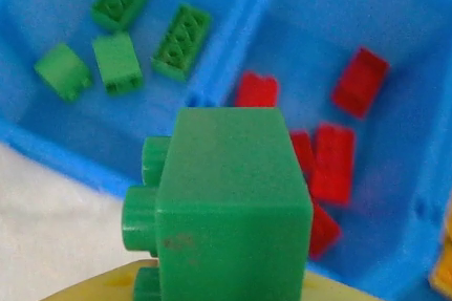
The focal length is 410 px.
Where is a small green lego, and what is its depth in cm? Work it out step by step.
Pixel: (61, 69)
Edges: (47, 53), (81, 90)
Span in pixels = sqrt((81 - 47)**2 + (90 - 53)**2) = 50 px
Physical span ~ 4.0 cm
Depth = focal length * physical span / span in pixels = 410 * 4.0 / 50 = 32.8 cm
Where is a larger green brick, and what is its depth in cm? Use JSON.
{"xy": [224, 211], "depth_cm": 5.4}
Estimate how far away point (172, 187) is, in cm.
5.8
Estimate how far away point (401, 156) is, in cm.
29.0
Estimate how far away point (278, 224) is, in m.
0.055
